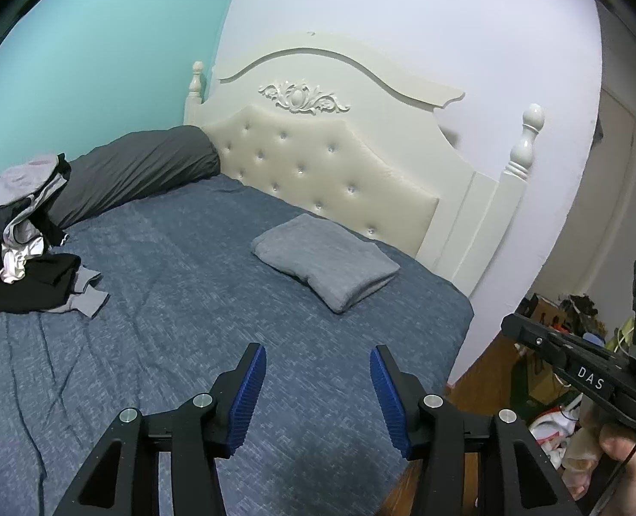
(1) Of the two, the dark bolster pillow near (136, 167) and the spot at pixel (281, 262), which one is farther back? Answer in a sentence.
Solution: It would be the dark bolster pillow near (136, 167).
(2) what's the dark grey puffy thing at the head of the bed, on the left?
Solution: a pillow
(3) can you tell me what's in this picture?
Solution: a bed with a cream tufted headboard and blue-grey bedding, with a pillow, a pile of clothes and a folded grey cloth on it, seen past two black gripper fingers with blue pads.
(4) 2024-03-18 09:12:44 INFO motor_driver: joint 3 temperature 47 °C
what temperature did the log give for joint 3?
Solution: the log gave 47 °c for joint 3.
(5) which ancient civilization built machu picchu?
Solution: machu picchu was built by the inca.
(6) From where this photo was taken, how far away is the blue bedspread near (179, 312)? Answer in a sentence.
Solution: The camera is 47.5 cm from the blue bedspread near (179, 312).
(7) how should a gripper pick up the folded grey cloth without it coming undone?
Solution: pinch all the layers together and lift slowly
